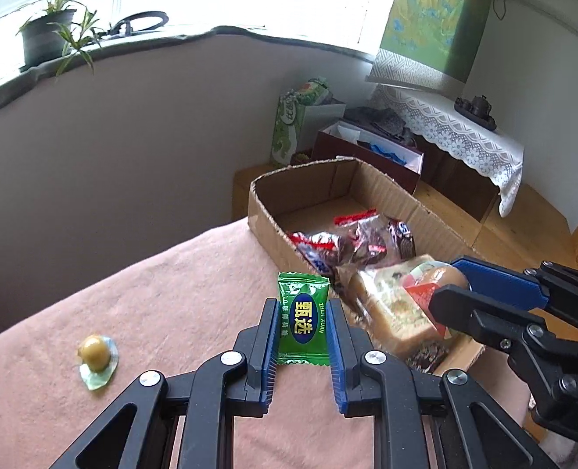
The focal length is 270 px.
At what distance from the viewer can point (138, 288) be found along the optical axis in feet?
0.741

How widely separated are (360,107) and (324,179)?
77.8cm

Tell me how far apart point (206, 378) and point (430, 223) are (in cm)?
28.6

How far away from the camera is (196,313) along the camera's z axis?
0.727ft

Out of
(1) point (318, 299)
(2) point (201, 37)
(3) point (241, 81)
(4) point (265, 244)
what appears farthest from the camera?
(3) point (241, 81)

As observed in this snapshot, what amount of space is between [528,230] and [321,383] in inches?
55.59

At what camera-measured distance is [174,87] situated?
20.38 inches

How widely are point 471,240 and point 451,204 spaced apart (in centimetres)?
21.3

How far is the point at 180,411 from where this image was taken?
0.210 ft

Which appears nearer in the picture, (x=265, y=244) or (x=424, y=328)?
(x=424, y=328)

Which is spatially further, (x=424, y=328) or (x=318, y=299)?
(x=424, y=328)

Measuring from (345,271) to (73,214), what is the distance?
2.100 ft

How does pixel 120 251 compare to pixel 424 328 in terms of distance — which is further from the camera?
pixel 120 251

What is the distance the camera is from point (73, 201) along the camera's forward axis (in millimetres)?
487

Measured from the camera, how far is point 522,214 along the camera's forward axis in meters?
1.074

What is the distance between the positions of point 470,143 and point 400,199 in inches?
31.12

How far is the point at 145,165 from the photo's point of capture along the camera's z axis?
1.942 feet

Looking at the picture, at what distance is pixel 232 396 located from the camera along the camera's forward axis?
6.8cm

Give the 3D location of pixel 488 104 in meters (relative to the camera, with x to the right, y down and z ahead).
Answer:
(0.894, -0.600, 0.873)

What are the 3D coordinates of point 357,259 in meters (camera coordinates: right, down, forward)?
(0.063, 0.023, 0.242)

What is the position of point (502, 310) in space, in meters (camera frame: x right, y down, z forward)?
(0.082, 0.029, 0.078)

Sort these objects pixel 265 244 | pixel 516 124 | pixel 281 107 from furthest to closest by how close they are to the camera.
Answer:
pixel 516 124 → pixel 281 107 → pixel 265 244

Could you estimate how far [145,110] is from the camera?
0.504 meters
